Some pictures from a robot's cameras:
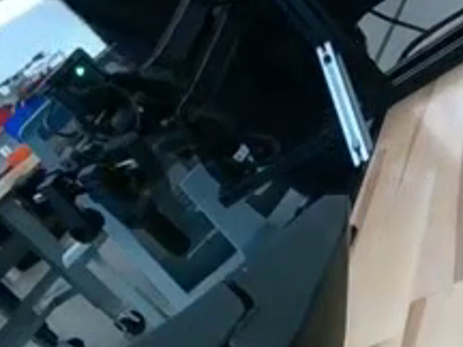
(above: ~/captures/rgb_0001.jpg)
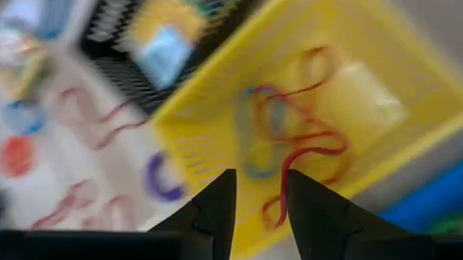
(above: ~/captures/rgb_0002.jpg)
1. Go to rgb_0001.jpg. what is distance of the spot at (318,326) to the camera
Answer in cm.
8 centimetres.
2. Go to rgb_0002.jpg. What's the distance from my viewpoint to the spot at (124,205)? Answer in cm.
27 centimetres.
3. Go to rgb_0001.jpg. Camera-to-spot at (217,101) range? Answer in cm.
94 centimetres.
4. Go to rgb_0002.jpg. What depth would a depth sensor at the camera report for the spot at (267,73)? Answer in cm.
20 centimetres.
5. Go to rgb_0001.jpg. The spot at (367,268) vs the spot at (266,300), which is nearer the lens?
The spot at (266,300).
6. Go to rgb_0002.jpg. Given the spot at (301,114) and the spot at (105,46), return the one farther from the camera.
The spot at (105,46).
